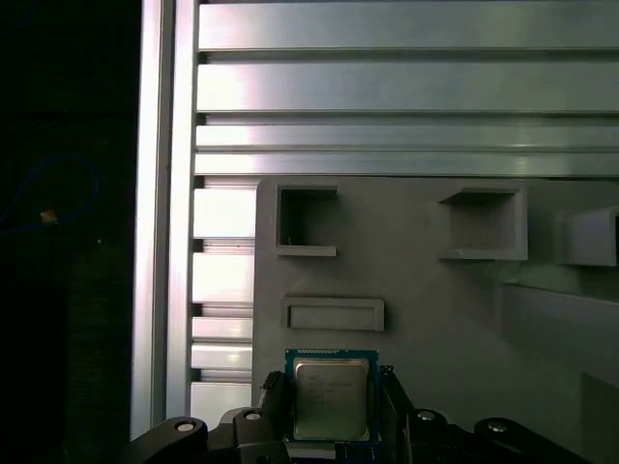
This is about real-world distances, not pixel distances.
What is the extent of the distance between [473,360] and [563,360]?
0.210 feet

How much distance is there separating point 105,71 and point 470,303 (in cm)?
128.4

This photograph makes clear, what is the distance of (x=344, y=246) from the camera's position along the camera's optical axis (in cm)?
22.7

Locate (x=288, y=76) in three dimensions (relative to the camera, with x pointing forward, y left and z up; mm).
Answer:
(240, 13, 101)

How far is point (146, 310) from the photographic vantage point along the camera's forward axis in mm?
236

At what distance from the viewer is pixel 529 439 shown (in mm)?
93

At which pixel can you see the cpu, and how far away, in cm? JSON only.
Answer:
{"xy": [331, 394], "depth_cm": 14.1}

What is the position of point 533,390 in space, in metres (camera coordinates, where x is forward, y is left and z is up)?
(0.220, -0.130, -0.089)

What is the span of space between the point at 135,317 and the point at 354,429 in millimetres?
159

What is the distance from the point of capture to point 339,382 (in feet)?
0.463

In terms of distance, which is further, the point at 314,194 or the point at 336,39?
the point at 336,39

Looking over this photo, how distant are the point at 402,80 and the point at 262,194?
0.113 m

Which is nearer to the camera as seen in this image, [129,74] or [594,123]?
[594,123]

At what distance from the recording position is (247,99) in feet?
0.788

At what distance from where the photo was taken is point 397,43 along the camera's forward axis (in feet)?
0.780

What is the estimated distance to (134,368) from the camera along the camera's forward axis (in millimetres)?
235

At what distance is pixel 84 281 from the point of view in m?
1.115

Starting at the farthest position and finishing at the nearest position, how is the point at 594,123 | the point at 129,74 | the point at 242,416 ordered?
1. the point at 129,74
2. the point at 594,123
3. the point at 242,416
